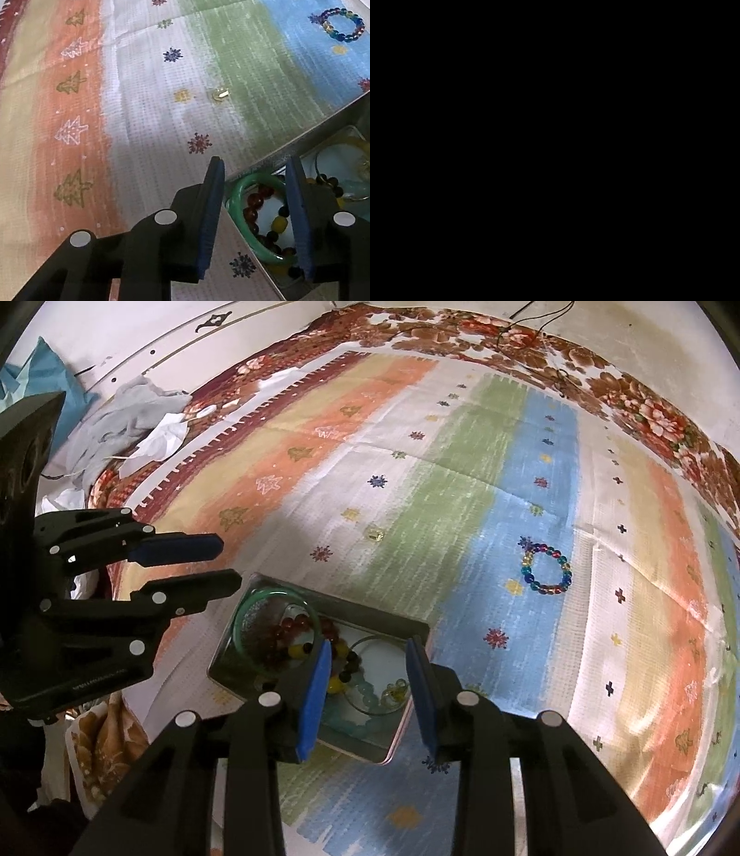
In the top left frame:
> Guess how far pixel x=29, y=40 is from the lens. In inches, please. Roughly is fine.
15 inches from the camera.
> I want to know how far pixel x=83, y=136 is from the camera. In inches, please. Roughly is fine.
11 inches or so.
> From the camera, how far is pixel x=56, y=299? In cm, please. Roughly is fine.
The depth is 6 centimetres.
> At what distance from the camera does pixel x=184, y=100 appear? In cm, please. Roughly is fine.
Close to 29 centimetres.
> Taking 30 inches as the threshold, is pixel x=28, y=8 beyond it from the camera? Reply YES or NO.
NO.
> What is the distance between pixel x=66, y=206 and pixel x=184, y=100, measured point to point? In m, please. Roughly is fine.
Close to 0.16 metres.
